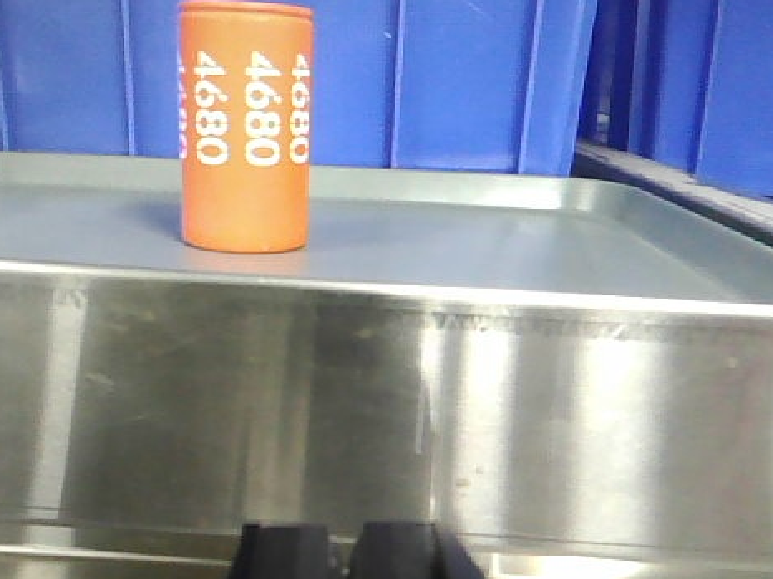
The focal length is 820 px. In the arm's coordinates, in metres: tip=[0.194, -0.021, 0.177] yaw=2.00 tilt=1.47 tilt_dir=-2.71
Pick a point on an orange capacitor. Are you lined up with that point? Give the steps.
Orange capacitor: pixel (246, 125)
Going straight down, the gripper lands at: (337, 560)
Gap right in the image: about -0.030 m
Gap up in the image: about 0.182 m
Image right, in the arm's axes = (cos(yaw), sin(yaw)) = (cos(2.00), sin(2.00)) = (-0.416, 0.909)
Image up, in the arm's axes = (-sin(yaw), cos(yaw)) = (-0.909, -0.416)
Move = gap right * image right + gap up * image up = -0.030 * (-0.416, 0.909) + 0.182 * (-0.909, -0.416) = (-0.153, -0.103) m
New position = tip + move = (0.194, -0.021) + (-0.153, -0.103) = (0.041, -0.124) m
Distance to move = sqrt((-0.153)^2 + (-0.103)^2) = 0.184 m
Lined up (within 0.02 m)? 0.184 >= 0.02, so no
